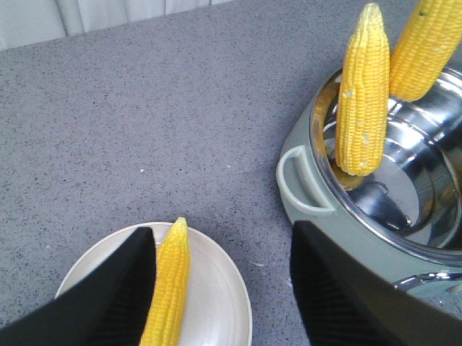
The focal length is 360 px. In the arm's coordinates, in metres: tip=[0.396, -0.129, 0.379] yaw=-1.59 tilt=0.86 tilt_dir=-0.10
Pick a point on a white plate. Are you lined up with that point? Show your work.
White plate: at (217, 318)
Spot straight below the gripper: (189, 312)
Offset right in the image ≈ 0.029 m
Offset up in the image ≈ -0.005 m
Image right, in the arm's axes = (cos(yaw), sin(yaw)) = (cos(-1.59), sin(-1.59)) = (-0.019, -1.000)
Image up, in the arm's axes = (-sin(yaw), cos(yaw)) = (1.000, -0.019)
Move = offset right * image right + offset up * image up = 0.029 * (-0.019, -1.000) + (-0.005) * (1.000, -0.019) = (-0.006, -0.029) m
Goal = tip + move = (0.396, -0.129) + (-0.006, -0.029) = (0.390, -0.158) m
Distance to move = sqrt((-0.006)^2 + (-0.029)^2) = 0.030 m
Lined up (within 0.02 m)? 0.030 >= 0.02, so no
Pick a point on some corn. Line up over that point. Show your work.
Corn: at (429, 40)
Spot straight below the gripper: (189, 312)
Offset right in the image ≈ 0.206 m
Offset up in the image ≈ 0.223 m
Image right, in the arm's axes = (cos(yaw), sin(yaw)) = (cos(-1.59), sin(-1.59)) = (-0.019, -1.000)
Image up, in the arm's axes = (-sin(yaw), cos(yaw)) = (1.000, -0.019)
Move = offset right * image right + offset up * image up = 0.206 * (-0.019, -1.000) + 0.223 * (1.000, -0.019) = (0.219, -0.210) m
Goal = tip + move = (0.396, -0.129) + (0.219, -0.210) = (0.615, -0.339) m
Distance to move = sqrt(0.219^2 + (-0.210)^2) = 0.303 m
Already lined up (within 0.02 m)? 0.303 >= 0.02, so no
